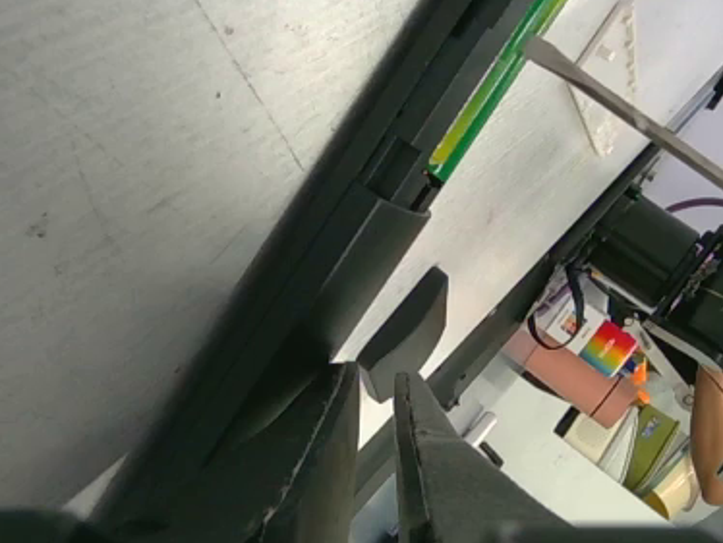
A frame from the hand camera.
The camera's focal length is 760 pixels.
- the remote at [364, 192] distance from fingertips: 5 cm
